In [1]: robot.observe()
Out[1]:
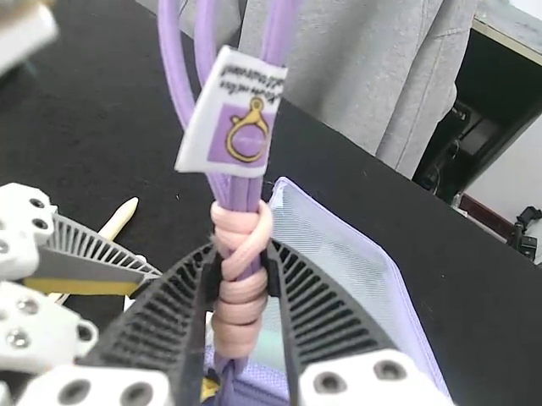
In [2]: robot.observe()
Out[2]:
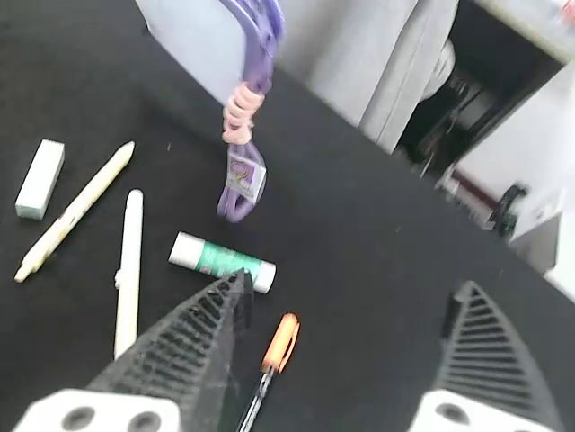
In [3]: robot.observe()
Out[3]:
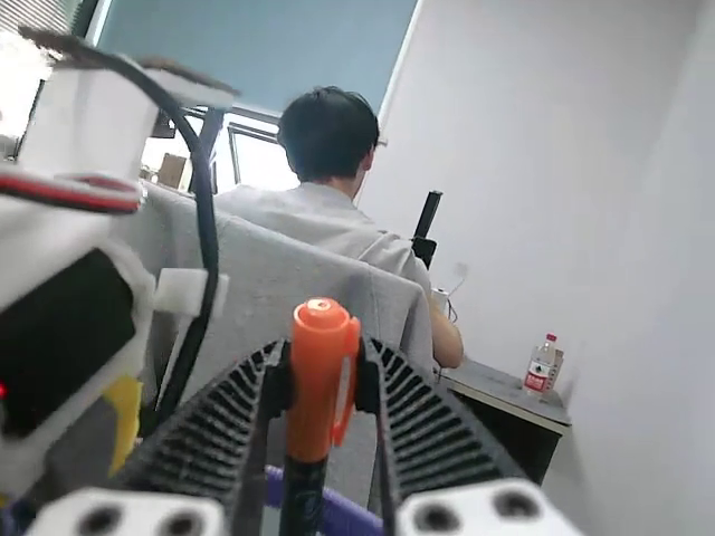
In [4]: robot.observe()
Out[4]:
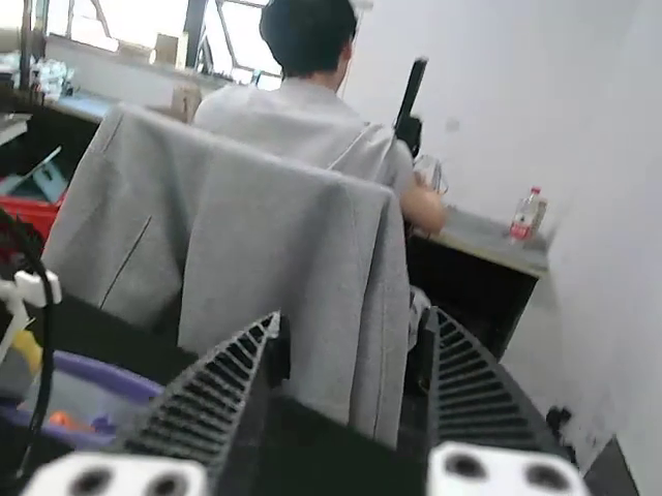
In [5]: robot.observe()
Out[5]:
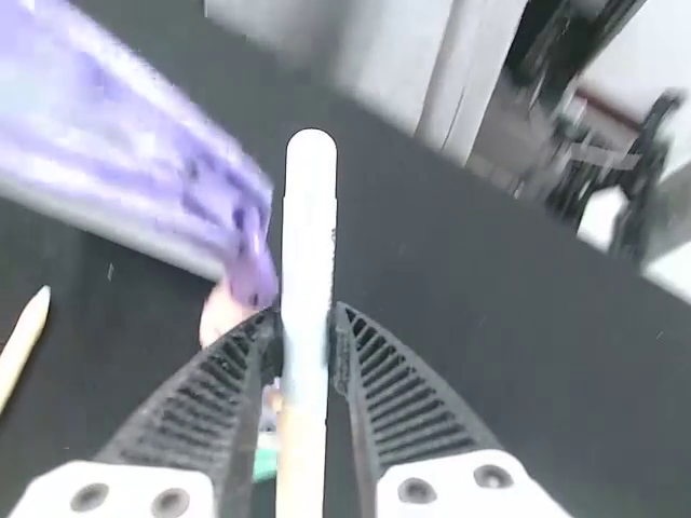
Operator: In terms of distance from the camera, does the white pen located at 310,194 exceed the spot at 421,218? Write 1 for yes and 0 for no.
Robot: 0
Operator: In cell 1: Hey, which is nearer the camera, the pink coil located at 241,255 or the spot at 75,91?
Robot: Should be the pink coil located at 241,255.
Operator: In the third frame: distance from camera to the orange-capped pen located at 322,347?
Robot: Close to 12.6 cm.
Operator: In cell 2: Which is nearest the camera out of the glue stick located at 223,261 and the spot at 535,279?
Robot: Looks like the glue stick located at 223,261.
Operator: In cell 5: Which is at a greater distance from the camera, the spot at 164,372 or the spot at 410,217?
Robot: That's the spot at 410,217.
